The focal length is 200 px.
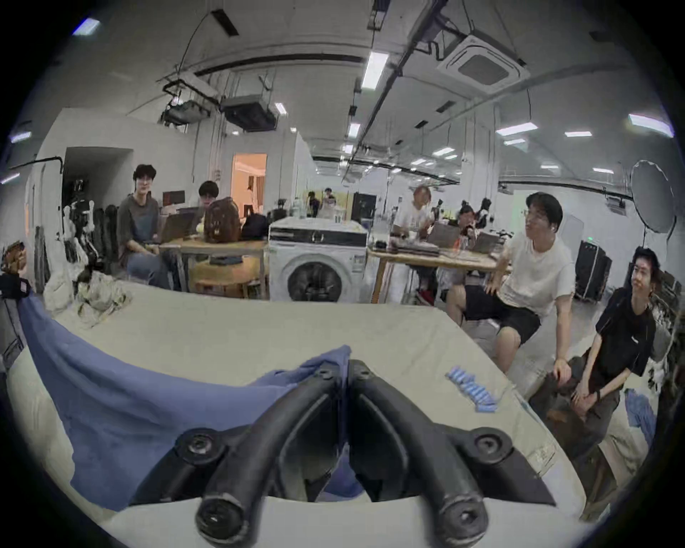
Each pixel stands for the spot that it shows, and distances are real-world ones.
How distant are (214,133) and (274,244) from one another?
19.042 feet

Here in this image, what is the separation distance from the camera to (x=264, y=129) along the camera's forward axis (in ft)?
15.343

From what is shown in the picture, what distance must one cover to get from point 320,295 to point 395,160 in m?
7.399

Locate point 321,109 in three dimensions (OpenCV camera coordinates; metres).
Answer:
(-0.676, -5.400, 5.200)

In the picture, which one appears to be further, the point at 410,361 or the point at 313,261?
the point at 313,261

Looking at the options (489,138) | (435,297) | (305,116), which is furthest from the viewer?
(305,116)

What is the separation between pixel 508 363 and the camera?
0.697 m

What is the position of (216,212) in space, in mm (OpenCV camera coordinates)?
(-757, -372, 1038)

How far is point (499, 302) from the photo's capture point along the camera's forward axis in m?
1.008

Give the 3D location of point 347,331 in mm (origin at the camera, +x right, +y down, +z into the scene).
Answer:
(19, 202, 696)

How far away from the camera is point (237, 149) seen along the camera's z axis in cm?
475.7

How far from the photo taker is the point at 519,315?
31.89 inches

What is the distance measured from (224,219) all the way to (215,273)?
58.3cm

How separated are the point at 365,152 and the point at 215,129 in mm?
5157

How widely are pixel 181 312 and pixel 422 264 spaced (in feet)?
4.258

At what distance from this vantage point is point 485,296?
107.9cm

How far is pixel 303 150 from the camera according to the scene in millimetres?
5728

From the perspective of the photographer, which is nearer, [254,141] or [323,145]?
[254,141]

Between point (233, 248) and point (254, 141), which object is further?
point (254, 141)

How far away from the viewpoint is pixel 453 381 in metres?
0.477

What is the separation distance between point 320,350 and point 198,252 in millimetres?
1086

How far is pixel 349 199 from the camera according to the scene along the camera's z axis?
712.2 cm

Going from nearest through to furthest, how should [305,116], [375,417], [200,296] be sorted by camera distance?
[375,417], [200,296], [305,116]
